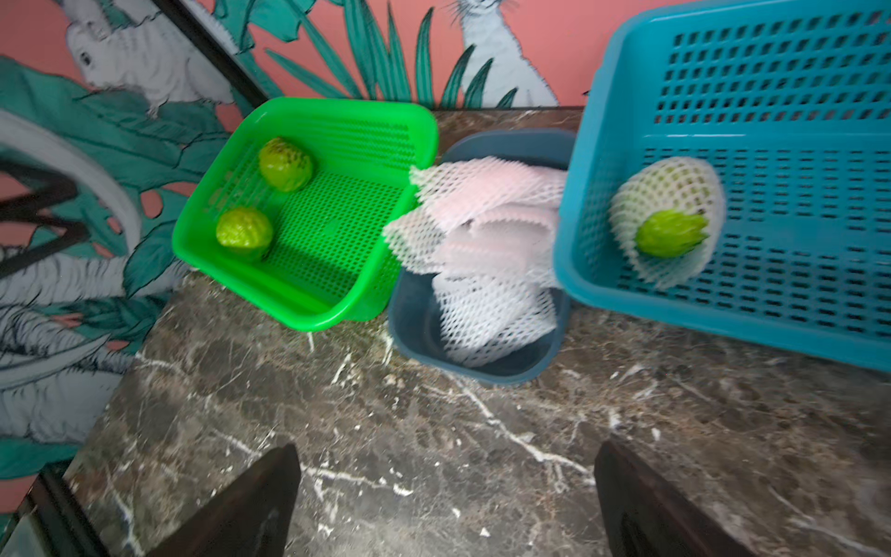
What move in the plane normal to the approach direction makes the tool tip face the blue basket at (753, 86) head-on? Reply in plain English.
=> About 27.7 centimeters right and 11.3 centimeters up.
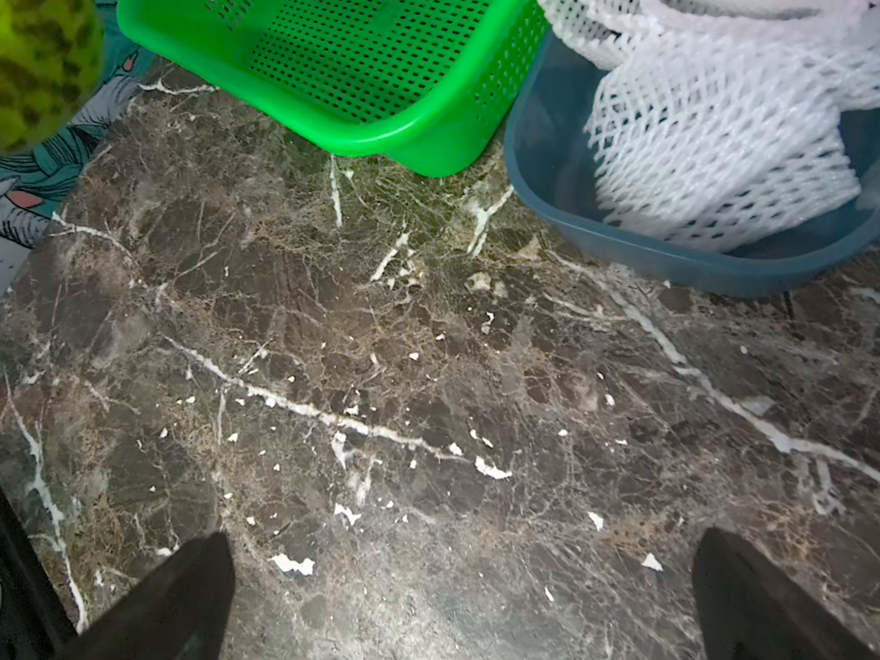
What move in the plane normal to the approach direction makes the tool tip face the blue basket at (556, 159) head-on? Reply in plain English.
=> About 5.6 centimeters right and 2.0 centimeters up.
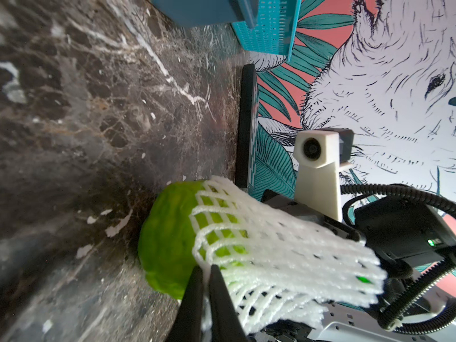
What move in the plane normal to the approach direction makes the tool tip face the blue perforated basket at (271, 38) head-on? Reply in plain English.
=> About 12.3 centimeters right and 12.5 centimeters up.
